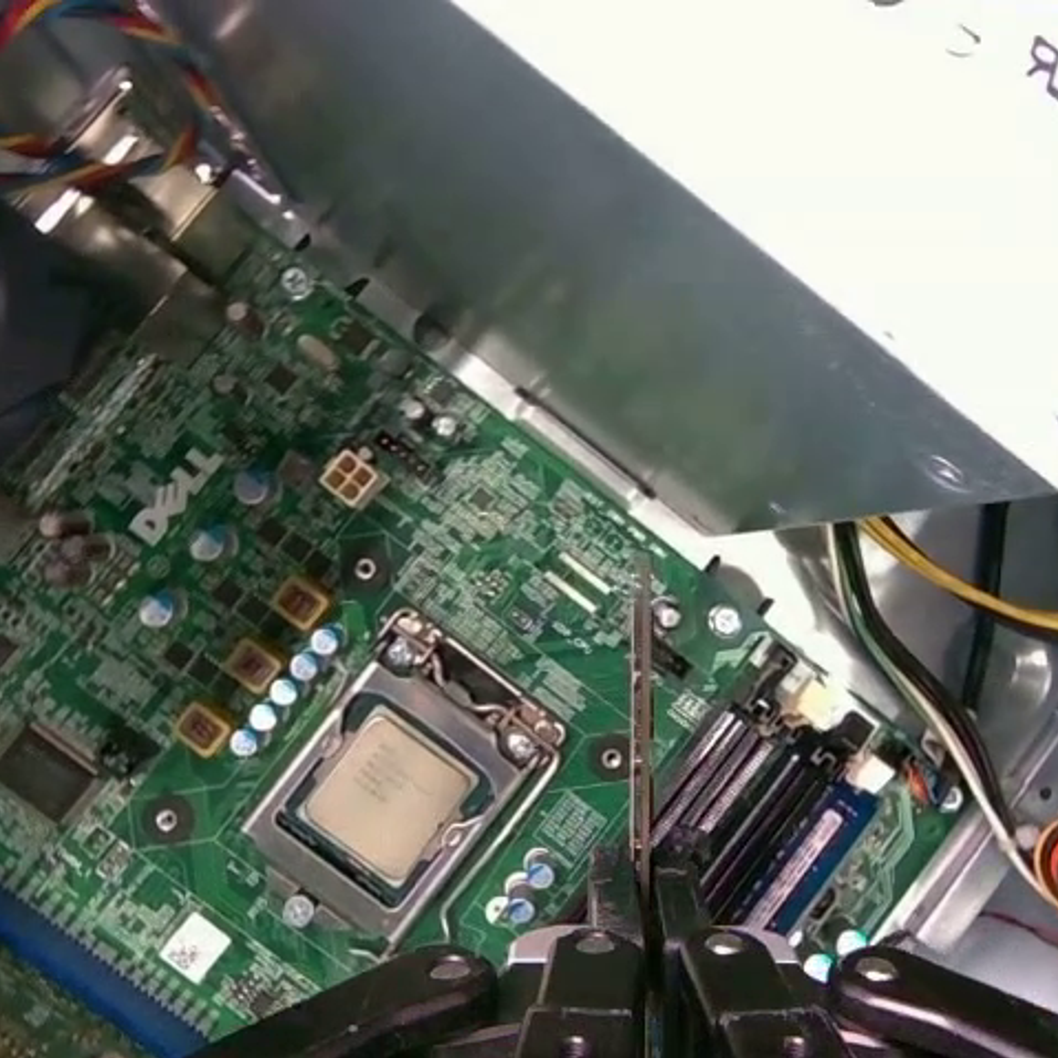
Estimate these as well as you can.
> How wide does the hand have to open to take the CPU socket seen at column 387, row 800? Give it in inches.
1.9 inches wide.
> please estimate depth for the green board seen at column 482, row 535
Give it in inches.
Roughly 8.5 inches.
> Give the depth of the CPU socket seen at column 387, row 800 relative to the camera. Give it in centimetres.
The depth is 20.5 centimetres.
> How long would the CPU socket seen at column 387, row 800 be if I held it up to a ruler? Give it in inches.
It comes to about 2.7 inches.
